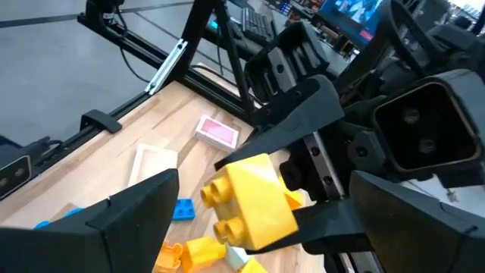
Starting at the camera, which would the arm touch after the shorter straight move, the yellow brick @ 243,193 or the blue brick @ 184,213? the yellow brick
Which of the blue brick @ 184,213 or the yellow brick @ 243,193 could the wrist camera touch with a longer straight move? the blue brick
